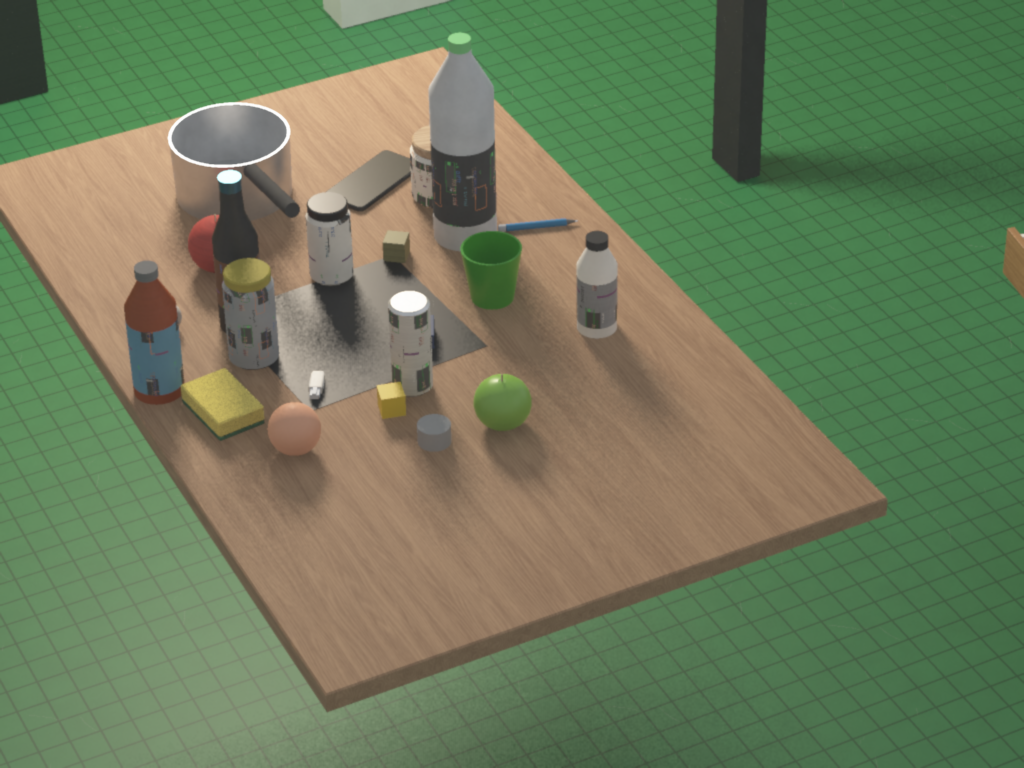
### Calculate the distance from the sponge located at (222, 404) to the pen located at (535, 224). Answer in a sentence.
Between the sponge located at (222, 404) and the pen located at (535, 224), the distance is 1.9 ft.

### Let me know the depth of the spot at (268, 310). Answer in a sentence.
The spot at (268, 310) sits 12.1 ft from the camera.

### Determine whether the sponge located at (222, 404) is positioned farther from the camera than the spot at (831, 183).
No.

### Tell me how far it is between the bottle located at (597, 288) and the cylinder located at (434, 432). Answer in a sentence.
The straight-line distance between the bottle located at (597, 288) and the cylinder located at (434, 432) is 1.0 ft.

